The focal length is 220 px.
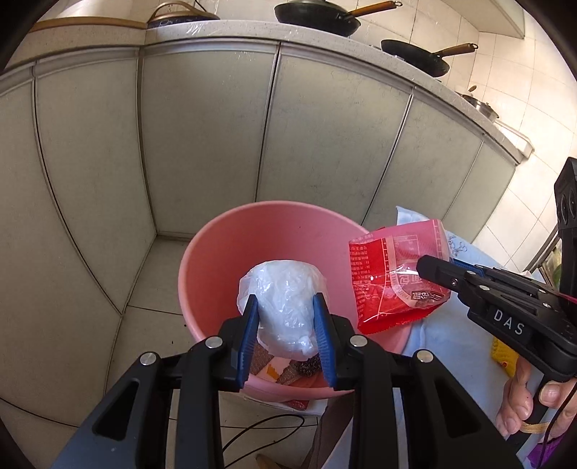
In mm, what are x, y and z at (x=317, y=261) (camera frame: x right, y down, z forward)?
(44, 24, 314)

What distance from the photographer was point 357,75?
44.4cm

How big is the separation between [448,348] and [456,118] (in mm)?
752

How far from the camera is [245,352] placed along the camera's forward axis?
0.260 ft

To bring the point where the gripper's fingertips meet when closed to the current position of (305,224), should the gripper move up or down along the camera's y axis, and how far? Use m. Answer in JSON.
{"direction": "up", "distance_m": 0.061}

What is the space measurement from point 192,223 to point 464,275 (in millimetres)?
797

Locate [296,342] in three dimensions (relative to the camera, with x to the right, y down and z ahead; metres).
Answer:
(0.005, 0.053, 0.111)

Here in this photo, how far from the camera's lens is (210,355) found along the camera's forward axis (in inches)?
2.78

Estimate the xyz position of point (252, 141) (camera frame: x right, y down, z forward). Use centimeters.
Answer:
(-9.5, -28.9, 57.3)

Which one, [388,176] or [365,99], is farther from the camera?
[388,176]

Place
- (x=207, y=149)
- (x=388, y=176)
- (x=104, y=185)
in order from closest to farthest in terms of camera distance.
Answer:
(x=104, y=185) → (x=207, y=149) → (x=388, y=176)

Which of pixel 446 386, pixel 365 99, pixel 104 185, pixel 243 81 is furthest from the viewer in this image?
pixel 365 99

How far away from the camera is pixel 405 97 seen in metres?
0.47

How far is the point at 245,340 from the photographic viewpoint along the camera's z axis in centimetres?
8.4

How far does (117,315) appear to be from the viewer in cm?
48.3

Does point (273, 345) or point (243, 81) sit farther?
point (243, 81)

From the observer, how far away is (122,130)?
1.325 ft

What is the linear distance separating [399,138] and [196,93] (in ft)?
1.98

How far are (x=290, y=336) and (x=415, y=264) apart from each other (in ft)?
0.37

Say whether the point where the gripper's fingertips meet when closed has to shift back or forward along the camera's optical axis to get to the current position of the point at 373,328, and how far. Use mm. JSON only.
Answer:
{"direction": "forward", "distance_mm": 31}

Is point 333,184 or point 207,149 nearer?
point 207,149

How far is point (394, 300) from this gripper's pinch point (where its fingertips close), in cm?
8.7

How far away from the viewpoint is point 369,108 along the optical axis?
510mm

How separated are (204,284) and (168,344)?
489 mm

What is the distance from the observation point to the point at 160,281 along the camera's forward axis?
2.196 feet

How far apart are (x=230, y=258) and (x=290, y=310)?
0.16 meters

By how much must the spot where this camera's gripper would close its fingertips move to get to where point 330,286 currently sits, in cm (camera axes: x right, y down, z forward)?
(6.4, 2.6, 18.8)
